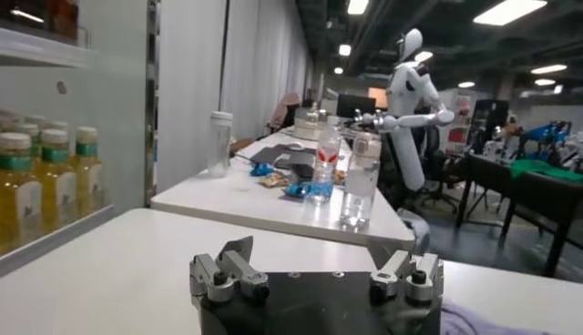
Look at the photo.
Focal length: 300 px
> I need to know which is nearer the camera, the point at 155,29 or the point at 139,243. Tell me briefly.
Should be the point at 139,243.
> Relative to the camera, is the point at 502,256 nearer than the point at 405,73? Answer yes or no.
no
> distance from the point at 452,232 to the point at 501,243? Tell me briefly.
I'd say 0.42 metres.
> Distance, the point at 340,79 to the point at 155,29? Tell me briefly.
That's roughly 5.46 metres.
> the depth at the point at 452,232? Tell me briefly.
It's about 2.85 metres away.
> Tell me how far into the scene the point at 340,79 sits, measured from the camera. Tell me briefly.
Depth: 5.91 metres.
